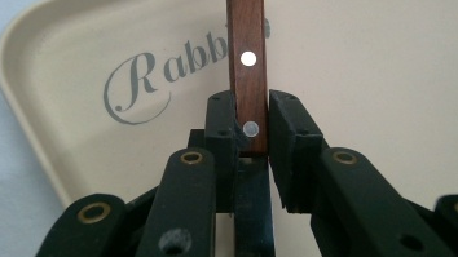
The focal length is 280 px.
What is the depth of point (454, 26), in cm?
20.2
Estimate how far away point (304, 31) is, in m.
0.165
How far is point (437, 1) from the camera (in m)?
0.210
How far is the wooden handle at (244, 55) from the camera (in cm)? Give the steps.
Real span ≈ 1.2 cm
Endpoints: (230, 56), (264, 55)
Span in the image = sqrt((264 - 230)^2 + (56 - 55)^2) = 34 px
Distance from the camera = focal length * real span / span in the image = 280 * 1.2 / 34 = 9.9 cm
